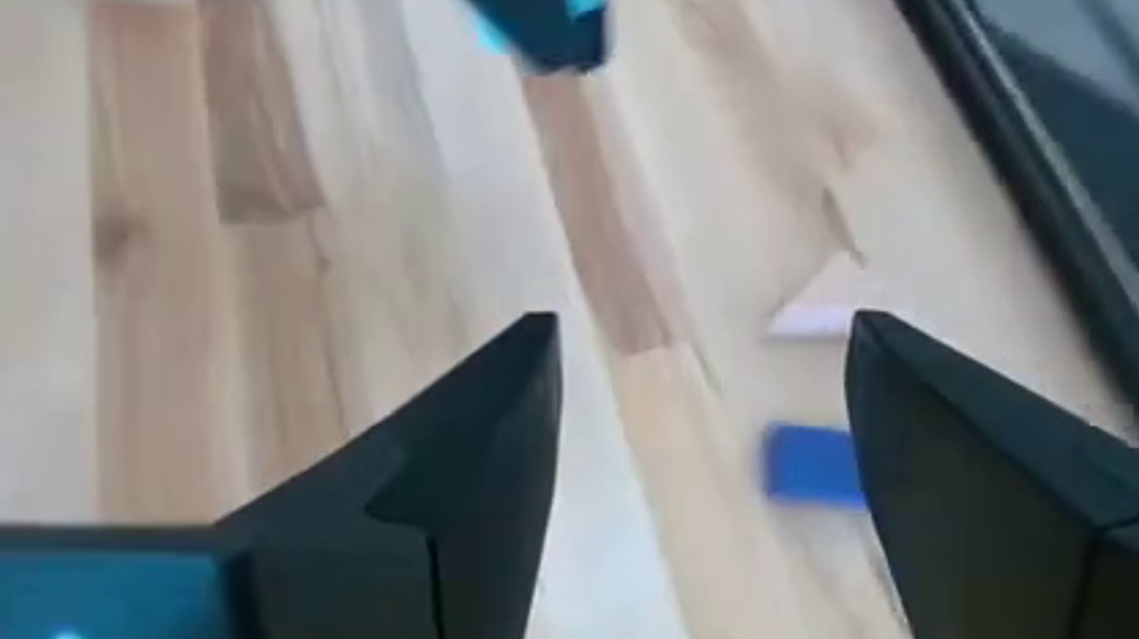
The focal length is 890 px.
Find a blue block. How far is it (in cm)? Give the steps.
Position in the image: (807, 451)
Endpoints: (811, 501), (818, 427)
Span in pixels = √((818 - 811)² + (501 - 427)²) = 74 px
Actual span ≈ 2.7 cm
Depth = focal length × actual span / span in pixels = 890 × 2.7 / 74 = 32.5 cm
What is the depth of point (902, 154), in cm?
44.2
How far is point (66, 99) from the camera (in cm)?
35.6
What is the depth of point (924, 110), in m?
0.46
